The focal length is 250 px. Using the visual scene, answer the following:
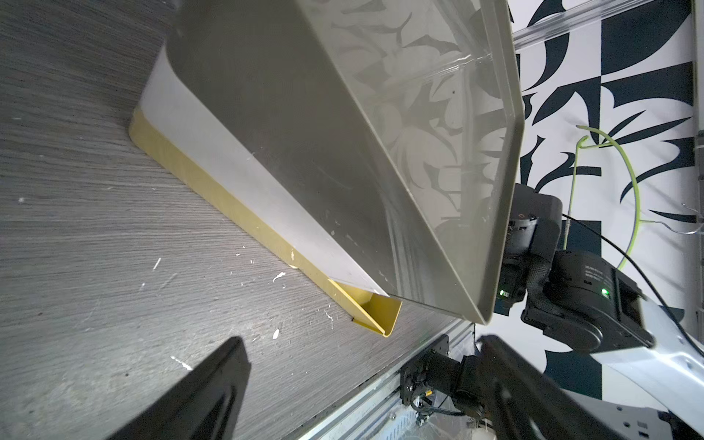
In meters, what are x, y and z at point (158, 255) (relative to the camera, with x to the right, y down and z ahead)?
(-0.165, 0.034, 0.202)

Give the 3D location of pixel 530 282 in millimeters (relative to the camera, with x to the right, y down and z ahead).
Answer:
(164, 63, 235)

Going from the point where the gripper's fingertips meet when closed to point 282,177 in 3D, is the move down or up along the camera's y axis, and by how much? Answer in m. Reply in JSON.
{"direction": "up", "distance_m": 0.066}

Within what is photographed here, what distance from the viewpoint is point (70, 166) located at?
16.7 centimetres

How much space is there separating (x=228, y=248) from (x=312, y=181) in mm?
179

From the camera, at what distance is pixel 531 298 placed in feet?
0.785

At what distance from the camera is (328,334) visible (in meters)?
0.338

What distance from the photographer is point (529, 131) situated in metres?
0.692

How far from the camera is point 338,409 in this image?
0.351 meters

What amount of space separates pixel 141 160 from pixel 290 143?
17.8 cm

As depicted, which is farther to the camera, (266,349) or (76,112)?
(266,349)

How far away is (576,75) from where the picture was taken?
2.066ft

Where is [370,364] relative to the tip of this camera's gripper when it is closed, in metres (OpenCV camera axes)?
(0.019, 0.185, 0.310)

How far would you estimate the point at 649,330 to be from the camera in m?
0.226

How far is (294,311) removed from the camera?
11.72 inches

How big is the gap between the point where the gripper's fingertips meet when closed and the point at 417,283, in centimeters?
6.0

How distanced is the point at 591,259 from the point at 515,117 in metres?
0.153

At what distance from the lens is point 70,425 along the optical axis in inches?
6.60

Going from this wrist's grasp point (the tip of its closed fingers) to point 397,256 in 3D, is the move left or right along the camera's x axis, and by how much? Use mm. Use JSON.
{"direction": "right", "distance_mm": 20}

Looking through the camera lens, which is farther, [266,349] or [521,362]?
[266,349]

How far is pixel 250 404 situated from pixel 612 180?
0.820 metres

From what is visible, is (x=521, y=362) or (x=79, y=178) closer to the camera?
(x=521, y=362)

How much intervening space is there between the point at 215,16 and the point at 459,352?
80.7cm

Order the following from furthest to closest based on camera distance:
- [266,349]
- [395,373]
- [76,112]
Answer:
[395,373] > [266,349] > [76,112]

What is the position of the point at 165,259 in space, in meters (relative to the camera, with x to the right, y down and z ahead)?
(-0.162, 0.038, 0.205)

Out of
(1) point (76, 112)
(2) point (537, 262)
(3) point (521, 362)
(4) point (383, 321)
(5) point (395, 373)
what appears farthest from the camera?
(5) point (395, 373)
